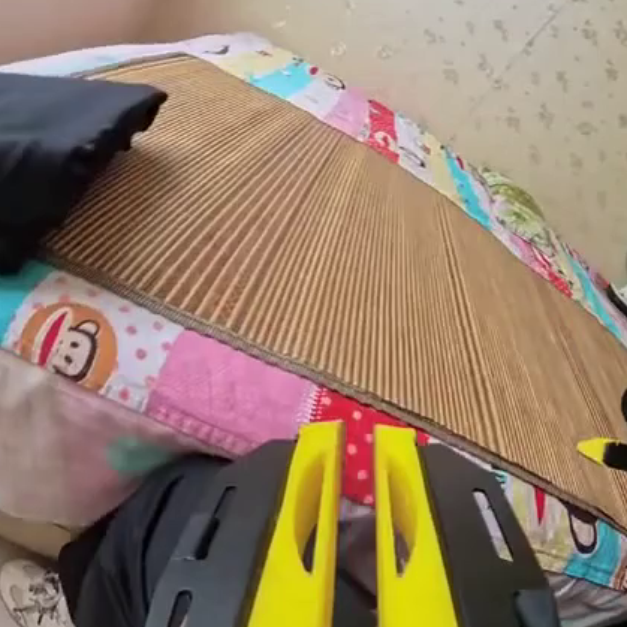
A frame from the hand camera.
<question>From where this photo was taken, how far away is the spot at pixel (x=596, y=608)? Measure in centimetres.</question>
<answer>49.5</answer>
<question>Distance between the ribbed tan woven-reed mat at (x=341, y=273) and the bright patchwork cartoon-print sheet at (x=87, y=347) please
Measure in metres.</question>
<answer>0.365</answer>
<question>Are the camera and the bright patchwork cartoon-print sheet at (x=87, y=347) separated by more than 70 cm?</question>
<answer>no</answer>
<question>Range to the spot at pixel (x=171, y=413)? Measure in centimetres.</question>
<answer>34.4</answer>
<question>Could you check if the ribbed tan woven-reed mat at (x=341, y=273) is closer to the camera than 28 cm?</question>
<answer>no</answer>
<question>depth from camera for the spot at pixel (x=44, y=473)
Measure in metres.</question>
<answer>0.388</answer>
